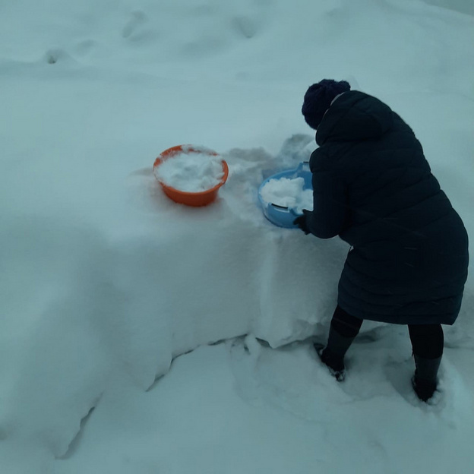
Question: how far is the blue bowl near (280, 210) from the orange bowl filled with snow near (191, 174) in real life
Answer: 48 centimeters

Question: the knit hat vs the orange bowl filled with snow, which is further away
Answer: The orange bowl filled with snow

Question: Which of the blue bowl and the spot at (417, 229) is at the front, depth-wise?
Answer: The spot at (417, 229)

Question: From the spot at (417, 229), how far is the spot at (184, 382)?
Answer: 125 centimeters

